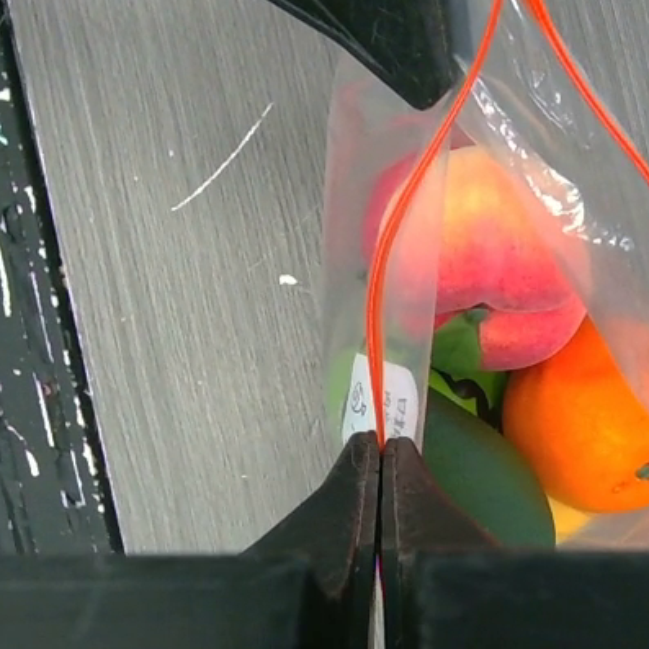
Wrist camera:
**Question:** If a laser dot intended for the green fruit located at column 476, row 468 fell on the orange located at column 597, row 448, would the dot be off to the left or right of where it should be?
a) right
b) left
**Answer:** a

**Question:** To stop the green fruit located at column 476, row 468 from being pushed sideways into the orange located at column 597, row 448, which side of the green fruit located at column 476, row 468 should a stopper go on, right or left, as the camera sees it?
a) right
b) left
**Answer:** a

